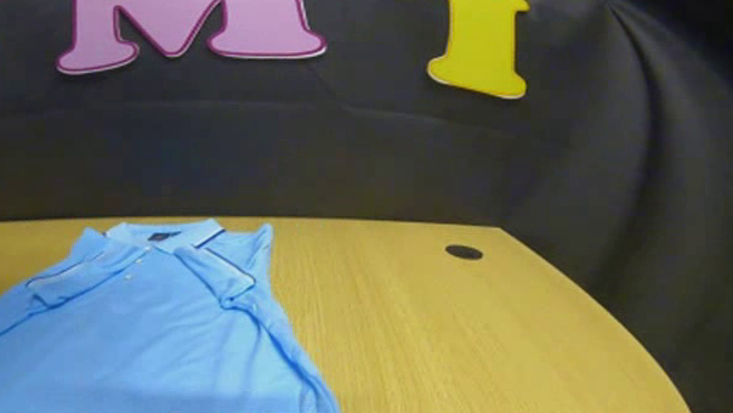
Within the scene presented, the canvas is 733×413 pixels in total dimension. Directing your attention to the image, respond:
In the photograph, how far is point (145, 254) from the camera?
39.5 cm

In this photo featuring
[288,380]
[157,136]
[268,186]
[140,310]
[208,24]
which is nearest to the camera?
[288,380]

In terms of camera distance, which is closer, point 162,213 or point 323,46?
point 323,46

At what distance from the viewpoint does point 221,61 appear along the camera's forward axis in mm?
456

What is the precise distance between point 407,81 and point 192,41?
314 mm

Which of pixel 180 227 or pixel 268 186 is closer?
pixel 180 227

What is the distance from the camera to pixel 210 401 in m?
0.186

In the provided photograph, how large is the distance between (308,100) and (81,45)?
0.351m

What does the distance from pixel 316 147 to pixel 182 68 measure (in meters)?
0.243

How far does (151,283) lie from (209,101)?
31.6 cm

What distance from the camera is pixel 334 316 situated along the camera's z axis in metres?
0.332

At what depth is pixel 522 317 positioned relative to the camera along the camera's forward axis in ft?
1.291

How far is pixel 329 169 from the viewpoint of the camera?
60.0 cm

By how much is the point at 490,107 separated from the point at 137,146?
0.596 m

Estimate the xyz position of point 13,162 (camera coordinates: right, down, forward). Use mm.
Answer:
(-575, -142, 413)

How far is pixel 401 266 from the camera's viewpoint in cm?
47.9

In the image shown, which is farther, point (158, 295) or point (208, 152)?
point (208, 152)

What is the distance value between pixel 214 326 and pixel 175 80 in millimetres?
399

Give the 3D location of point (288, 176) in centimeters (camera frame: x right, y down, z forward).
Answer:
(-12.4, -5.5, 59.1)

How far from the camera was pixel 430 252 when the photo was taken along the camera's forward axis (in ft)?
1.804

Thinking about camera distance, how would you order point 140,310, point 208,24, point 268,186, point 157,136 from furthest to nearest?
point 268,186 → point 157,136 → point 208,24 → point 140,310

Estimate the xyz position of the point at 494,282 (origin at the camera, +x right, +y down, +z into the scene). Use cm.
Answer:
(18.9, 10.1, 48.2)

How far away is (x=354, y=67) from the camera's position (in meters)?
0.509
